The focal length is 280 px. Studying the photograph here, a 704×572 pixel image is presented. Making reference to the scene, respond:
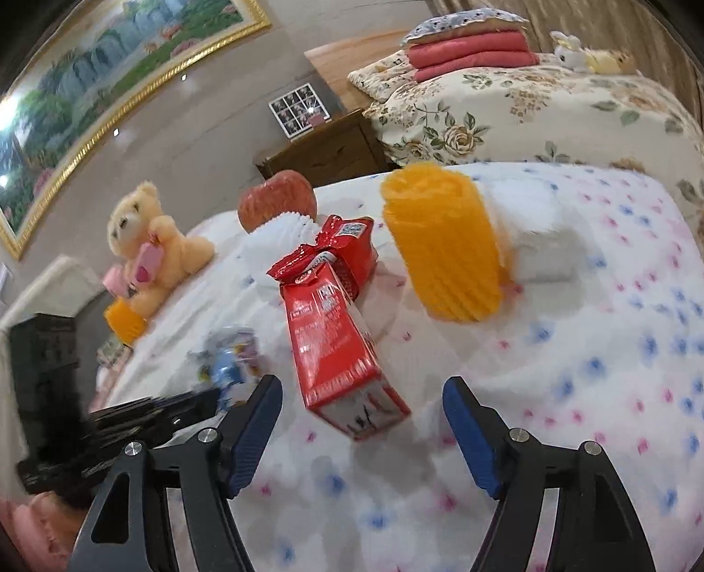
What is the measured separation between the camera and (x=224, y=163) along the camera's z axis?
131.9cm

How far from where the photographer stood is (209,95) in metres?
1.10

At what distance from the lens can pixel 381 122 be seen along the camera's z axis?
1.13 meters

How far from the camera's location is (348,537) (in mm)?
87

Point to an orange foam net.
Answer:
(445, 248)

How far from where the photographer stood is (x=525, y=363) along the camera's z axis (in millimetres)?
109

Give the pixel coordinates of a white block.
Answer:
(536, 239)

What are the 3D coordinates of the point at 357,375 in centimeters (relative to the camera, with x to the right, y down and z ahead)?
(0.2, 3.2, 9.8)

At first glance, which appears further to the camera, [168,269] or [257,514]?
[168,269]

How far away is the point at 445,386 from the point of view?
106 mm

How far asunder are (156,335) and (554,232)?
47.0cm

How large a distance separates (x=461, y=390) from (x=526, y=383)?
3.7cm

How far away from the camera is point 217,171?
4.328 feet

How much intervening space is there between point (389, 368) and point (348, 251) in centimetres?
7.3

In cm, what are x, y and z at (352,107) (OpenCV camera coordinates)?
(-0.2, -94.6, 126.1)

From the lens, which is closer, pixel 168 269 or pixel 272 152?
pixel 168 269

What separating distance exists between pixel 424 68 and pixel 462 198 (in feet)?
4.29

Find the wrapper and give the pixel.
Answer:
[232, 362]

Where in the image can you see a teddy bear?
(150,244)

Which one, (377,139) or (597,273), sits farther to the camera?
(377,139)

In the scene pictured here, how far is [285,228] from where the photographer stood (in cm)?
22.6
